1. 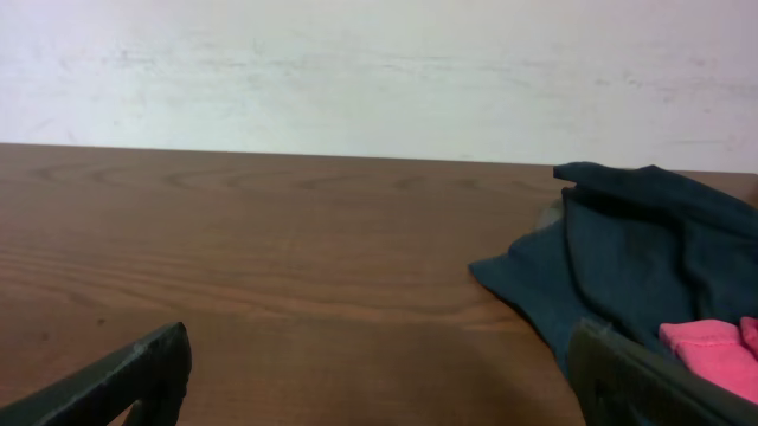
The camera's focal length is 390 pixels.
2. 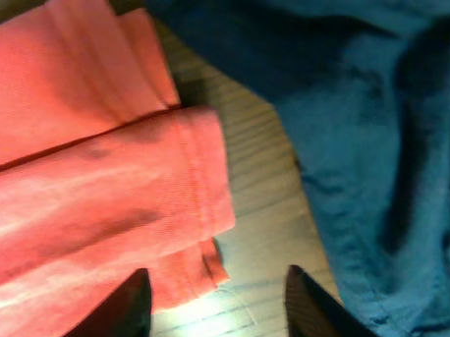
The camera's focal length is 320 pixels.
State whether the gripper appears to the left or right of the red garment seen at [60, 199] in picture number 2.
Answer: Right
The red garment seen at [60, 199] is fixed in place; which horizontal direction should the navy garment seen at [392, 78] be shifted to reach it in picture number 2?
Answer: Left
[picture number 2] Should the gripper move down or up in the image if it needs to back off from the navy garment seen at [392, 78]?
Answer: Down
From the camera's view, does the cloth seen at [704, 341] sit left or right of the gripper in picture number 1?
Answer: Right
